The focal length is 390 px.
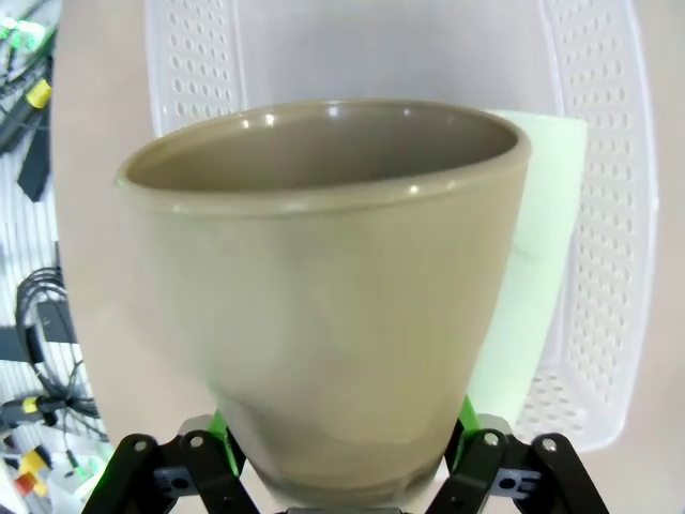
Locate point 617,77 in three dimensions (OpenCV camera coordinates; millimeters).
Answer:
(124, -87, 129)

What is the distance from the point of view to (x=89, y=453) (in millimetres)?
483

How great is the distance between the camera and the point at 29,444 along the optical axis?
0.535 metres

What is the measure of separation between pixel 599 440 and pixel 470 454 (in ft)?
0.441

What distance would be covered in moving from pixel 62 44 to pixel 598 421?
0.481 m

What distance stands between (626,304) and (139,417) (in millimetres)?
357

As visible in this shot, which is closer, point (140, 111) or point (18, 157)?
point (140, 111)

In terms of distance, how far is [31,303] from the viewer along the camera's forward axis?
0.446 metres

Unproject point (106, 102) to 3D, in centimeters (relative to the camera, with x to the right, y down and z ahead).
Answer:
(-18.1, -12.7, 23.9)

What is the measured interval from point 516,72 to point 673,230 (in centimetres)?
15.5

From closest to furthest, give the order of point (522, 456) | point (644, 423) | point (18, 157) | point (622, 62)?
point (522, 456)
point (622, 62)
point (644, 423)
point (18, 157)

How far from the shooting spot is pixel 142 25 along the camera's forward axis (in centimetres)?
22.3

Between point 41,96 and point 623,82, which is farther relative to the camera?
point 41,96

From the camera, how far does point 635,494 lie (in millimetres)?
239

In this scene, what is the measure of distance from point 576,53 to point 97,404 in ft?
1.488

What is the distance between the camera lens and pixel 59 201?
0.856ft

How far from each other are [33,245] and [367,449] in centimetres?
59.1

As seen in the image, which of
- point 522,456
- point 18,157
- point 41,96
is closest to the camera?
point 522,456

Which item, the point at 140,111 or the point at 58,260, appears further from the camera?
the point at 58,260

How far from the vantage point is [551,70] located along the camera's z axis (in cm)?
19.5

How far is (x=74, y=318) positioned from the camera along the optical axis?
28.1 cm

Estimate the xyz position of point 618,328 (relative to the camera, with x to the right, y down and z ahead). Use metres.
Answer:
(0.135, 0.029, 0.156)

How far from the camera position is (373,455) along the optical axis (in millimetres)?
80
